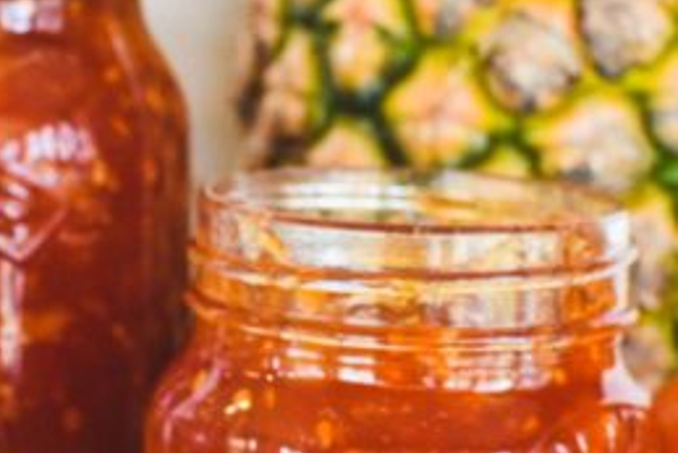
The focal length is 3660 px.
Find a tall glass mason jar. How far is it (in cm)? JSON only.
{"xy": [404, 449], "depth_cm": 65.5}
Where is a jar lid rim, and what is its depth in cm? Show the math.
Location: (412, 200)
Edges: (202, 195), (626, 216)
Apparent size = sqrt((626 - 202)**2 + (216 - 195)**2) = 425 px
True size ~ 8.3 cm
Distance = focal length * true size / apparent size = 3660 * 8.3 / 425 = 71.5 cm
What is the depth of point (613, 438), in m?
0.672
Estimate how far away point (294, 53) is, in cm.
76.4
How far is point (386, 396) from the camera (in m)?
0.659
